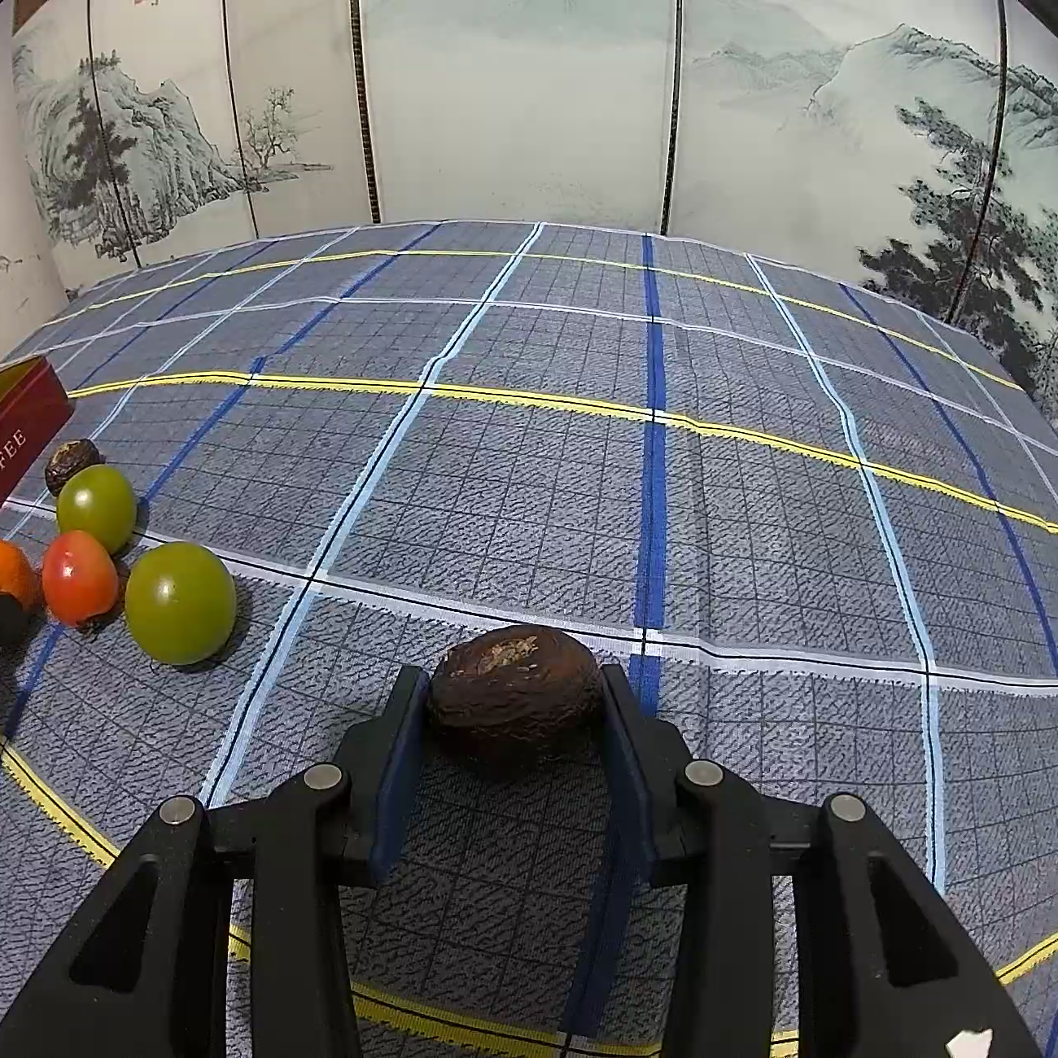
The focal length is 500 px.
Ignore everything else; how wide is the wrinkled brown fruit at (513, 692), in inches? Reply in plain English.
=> It measures about 1.5 in.
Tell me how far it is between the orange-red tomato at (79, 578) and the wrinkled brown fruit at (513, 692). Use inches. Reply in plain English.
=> Best guess: 6.0 in.
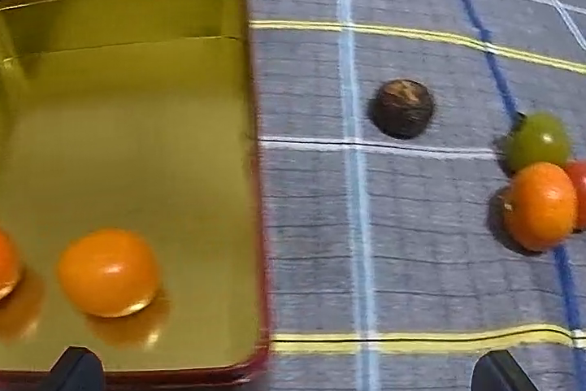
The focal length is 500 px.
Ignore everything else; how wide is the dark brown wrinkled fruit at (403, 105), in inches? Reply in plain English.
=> It measures about 1.3 in.
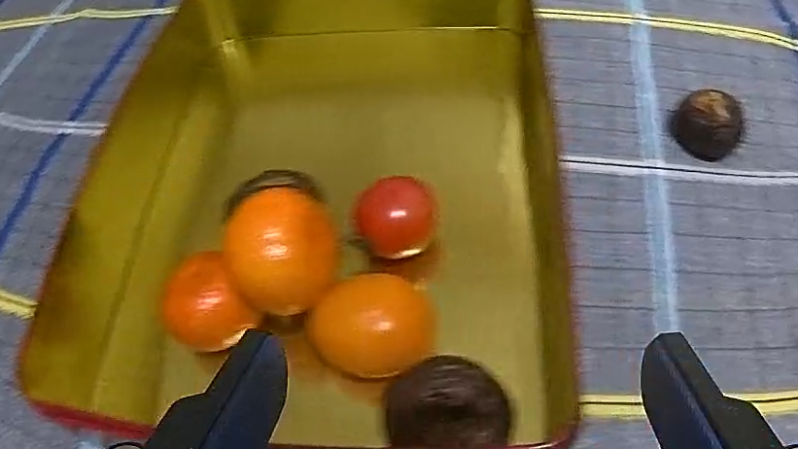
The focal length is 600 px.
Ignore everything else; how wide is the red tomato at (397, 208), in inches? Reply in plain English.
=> It measures about 1.2 in.
